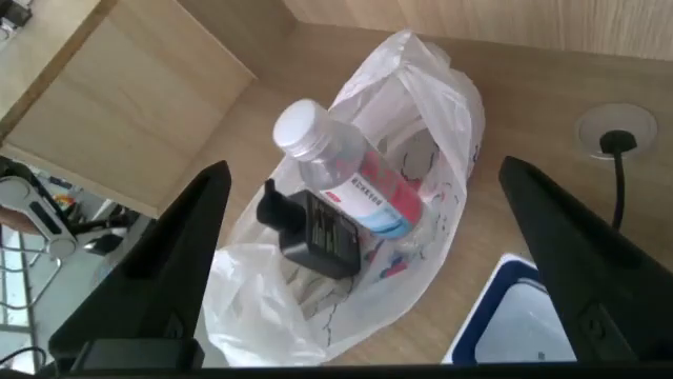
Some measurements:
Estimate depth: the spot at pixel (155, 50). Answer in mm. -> About 560 mm.
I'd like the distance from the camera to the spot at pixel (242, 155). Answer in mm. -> About 579 mm.
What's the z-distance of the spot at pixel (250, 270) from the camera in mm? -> About 367 mm.
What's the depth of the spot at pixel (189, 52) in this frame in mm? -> About 593 mm.
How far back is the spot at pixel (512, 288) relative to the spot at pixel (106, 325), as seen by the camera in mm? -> About 191 mm.
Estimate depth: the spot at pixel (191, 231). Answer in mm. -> About 90 mm.
